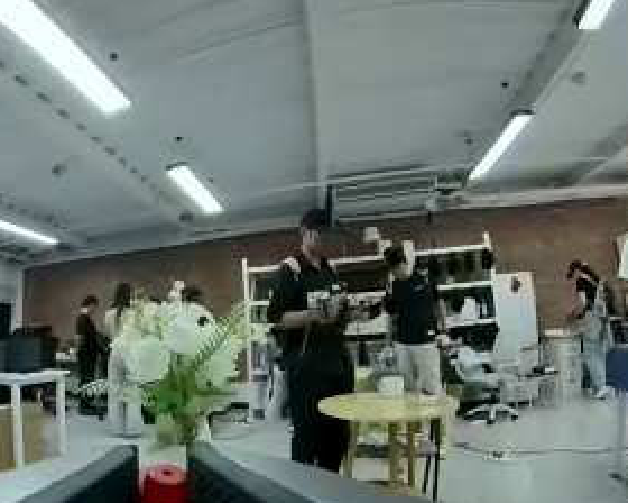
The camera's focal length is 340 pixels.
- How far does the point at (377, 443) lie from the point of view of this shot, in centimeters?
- Close to 166.4 cm.
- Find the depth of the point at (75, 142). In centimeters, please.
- It's roughly 234.1 cm from the lens.
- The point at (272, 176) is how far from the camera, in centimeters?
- It's 408.9 cm away.
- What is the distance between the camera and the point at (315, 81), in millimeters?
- Estimated at 2390 mm.
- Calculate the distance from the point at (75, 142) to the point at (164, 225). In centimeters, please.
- 224.9 cm
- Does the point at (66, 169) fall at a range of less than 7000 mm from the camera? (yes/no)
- Yes.
